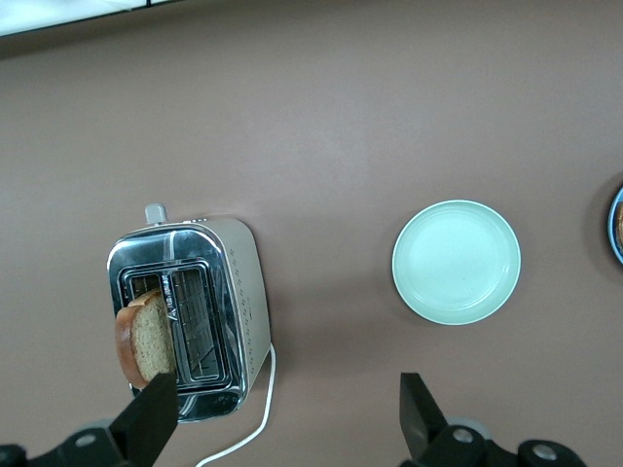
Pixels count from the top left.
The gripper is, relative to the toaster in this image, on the right.
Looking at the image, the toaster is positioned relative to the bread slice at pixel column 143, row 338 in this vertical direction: up.
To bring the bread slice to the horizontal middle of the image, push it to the right.
